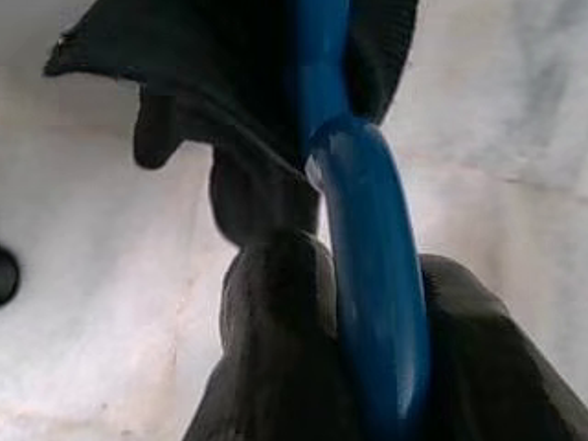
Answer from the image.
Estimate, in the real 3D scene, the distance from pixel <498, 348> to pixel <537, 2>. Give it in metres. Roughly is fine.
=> Estimated: 0.77 m.
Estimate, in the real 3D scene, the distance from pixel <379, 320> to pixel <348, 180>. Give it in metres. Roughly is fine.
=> Estimated: 0.02 m.
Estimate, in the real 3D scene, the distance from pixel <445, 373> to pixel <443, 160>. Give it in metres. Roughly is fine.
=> Estimated: 0.70 m.
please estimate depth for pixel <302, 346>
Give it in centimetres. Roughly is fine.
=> It's 7 cm away.
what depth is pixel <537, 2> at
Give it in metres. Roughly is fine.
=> About 0.77 m from the camera.
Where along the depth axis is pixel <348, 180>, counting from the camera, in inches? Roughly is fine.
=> Estimated at 3 in.
